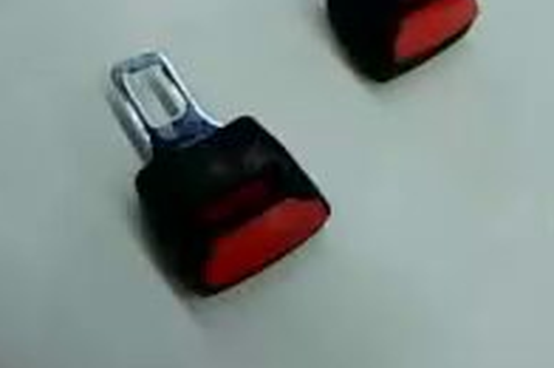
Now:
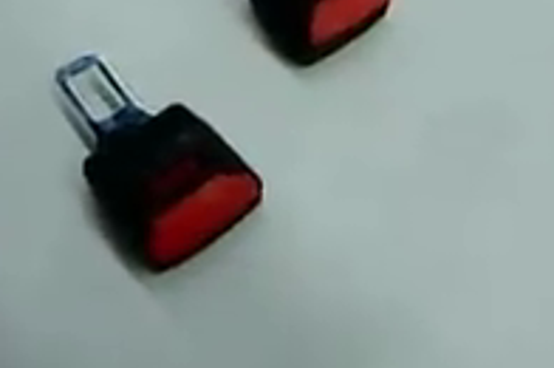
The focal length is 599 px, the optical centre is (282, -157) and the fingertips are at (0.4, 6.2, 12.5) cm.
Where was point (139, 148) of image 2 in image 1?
[200, 163]
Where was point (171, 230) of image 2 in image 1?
[229, 255]
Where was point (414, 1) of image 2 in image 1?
[494, 20]
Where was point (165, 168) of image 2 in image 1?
[229, 187]
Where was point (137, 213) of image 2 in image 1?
[191, 234]
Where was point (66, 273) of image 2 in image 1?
[108, 293]
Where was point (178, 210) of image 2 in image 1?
[239, 234]
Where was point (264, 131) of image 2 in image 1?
[336, 152]
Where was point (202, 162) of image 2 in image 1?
[271, 184]
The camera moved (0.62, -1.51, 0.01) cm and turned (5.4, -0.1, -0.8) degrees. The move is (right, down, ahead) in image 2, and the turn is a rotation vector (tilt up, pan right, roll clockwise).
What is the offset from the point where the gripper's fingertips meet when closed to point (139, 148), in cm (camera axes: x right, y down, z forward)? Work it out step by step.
Same point in image 1: (200, 163)
Lens distortion: too large to triangulate
Depth ≈ 17.8 cm
Right of the camera ≈ -4.8 cm
Down from the camera ≈ 10.2 cm
From the fingertips = (right, down, depth) - fingertips = (-4.8, 10.2, 17.8) - (0.4, 6.2, 12.5) = (-5.2, 4.0, 5.3) cm
Would closing now pinch that exact spot? no
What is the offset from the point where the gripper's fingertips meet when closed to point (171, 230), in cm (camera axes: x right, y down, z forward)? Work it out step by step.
Same point in image 1: (229, 255)
Lens distortion: too large to triangulate
Depth ≈ 15.9 cm
Right of the camera ≈ -3.5 cm
Down from the camera ≈ 12.3 cm
From the fingertips = (right, down, depth) - fingertips = (-3.5, 12.3, 15.9) - (0.4, 6.2, 12.5) = (-3.9, 6.1, 3.4) cm
Would closing now pinch that exact spot? no
